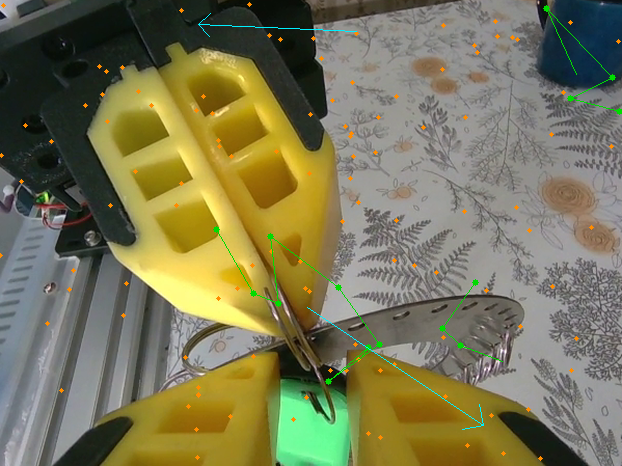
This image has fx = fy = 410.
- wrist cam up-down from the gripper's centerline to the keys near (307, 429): Down 2.2 cm
